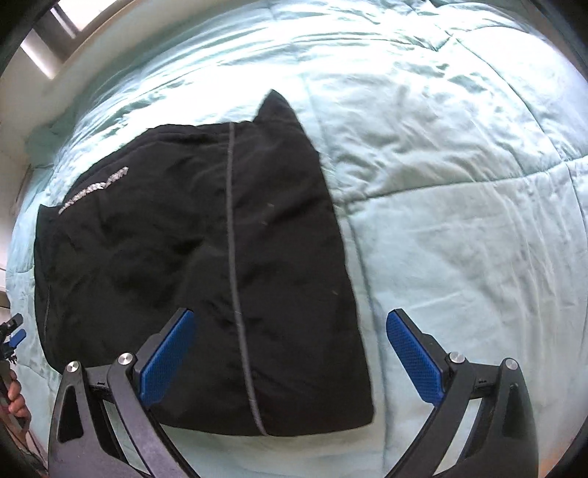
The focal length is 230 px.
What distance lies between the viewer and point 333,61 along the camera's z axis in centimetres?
29.2

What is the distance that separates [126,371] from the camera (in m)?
0.05

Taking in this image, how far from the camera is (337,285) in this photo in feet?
0.57

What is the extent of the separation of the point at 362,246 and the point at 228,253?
12.9 cm

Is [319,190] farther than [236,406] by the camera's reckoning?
Yes

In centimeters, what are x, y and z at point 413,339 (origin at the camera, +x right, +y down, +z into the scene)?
(5.1, 4.0, 8.1)

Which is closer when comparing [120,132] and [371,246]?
[371,246]

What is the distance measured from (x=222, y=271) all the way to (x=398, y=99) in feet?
1.05

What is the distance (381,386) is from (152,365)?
188 mm

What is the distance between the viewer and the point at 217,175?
22.0 cm

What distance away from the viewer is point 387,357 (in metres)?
0.18

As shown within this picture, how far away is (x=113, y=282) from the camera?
17.1 centimetres

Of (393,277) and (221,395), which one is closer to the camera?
(221,395)

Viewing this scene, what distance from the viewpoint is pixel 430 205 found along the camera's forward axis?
0.21m

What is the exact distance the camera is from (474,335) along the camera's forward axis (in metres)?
0.16

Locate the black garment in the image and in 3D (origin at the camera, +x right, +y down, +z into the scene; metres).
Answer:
(206, 265), at (-0.078, 0.018, 0.190)

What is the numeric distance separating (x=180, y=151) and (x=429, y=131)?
312 mm

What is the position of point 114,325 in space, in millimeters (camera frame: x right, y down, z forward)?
(-174, 78, 158)
